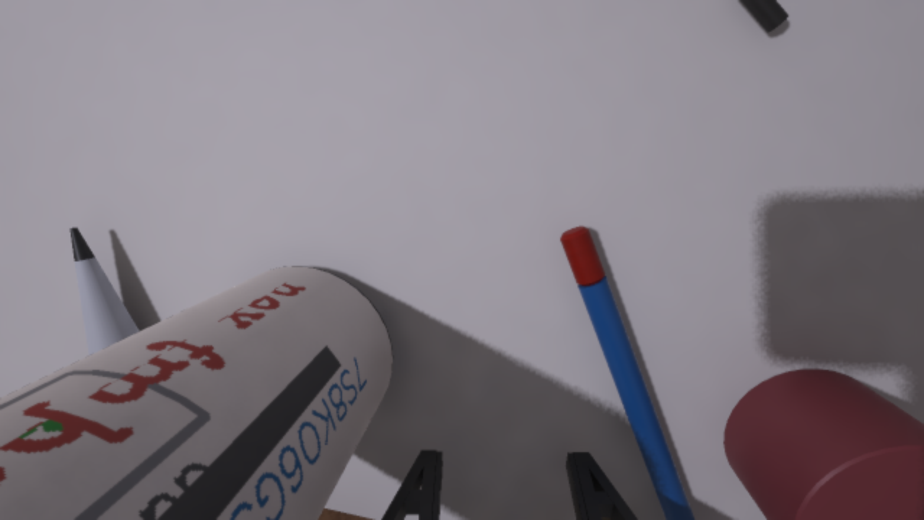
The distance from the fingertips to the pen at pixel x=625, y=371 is 43 mm.
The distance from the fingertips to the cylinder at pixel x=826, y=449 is 76 mm.
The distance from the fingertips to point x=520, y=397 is 17 mm.
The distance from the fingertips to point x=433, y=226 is 70 mm.
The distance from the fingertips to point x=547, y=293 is 49 mm.
